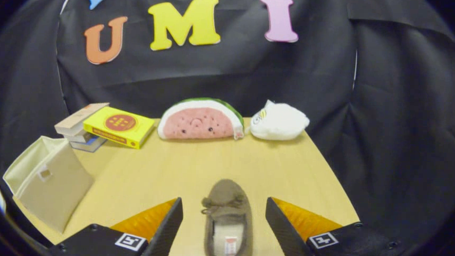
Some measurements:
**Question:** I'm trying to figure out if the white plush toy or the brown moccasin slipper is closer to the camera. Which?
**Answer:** brown moccasin slipper

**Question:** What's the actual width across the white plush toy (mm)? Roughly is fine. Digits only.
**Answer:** 187

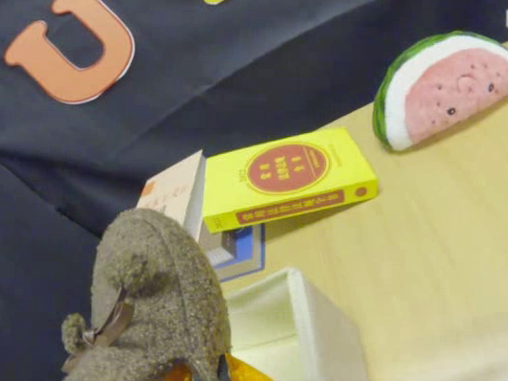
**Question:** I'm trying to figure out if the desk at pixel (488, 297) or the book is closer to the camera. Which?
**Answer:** desk

